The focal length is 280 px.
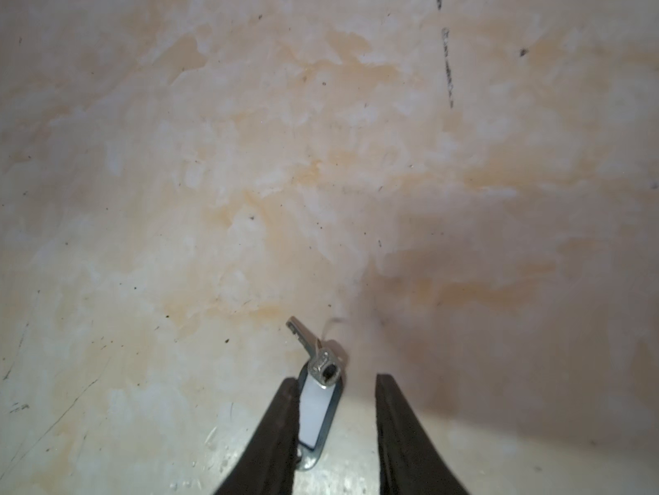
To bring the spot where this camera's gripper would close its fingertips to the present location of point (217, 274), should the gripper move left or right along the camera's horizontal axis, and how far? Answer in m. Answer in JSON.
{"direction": "left", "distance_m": 0.064}

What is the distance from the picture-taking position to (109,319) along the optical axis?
0.17m

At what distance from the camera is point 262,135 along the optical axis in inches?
6.31

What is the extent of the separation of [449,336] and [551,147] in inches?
3.62

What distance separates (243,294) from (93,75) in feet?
0.64

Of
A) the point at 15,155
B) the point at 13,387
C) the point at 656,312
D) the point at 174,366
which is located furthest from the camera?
the point at 15,155

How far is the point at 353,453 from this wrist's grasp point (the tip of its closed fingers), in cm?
5.2

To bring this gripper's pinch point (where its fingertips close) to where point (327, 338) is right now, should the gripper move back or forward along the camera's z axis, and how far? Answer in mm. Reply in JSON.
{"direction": "forward", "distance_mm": 42}

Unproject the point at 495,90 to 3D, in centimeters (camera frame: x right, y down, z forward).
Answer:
(8.0, -7.1, 13.0)

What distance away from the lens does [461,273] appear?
0.410 feet

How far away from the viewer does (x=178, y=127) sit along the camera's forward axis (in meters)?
0.18

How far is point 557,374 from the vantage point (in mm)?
111

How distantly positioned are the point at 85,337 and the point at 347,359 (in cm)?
16.3

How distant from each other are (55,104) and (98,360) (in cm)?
17.9

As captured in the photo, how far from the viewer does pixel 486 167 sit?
0.13 metres

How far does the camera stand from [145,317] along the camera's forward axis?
0.17 metres

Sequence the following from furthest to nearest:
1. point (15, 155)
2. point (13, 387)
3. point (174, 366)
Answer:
point (15, 155), point (13, 387), point (174, 366)

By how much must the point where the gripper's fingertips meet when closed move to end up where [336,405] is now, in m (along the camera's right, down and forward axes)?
(0.002, 0.021, 0.036)

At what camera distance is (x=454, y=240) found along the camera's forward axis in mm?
127

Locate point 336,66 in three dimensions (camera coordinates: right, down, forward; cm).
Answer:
(0.4, -9.5, 15.4)

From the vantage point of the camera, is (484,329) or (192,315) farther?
(192,315)

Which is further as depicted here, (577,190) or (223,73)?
(223,73)

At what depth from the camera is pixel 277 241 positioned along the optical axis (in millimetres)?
150

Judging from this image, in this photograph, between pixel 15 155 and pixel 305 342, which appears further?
pixel 15 155

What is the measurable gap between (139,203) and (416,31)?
18.7cm

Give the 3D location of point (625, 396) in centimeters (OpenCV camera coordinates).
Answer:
(11.5, 5.4, 10.5)

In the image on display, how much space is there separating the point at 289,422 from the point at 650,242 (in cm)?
15.2
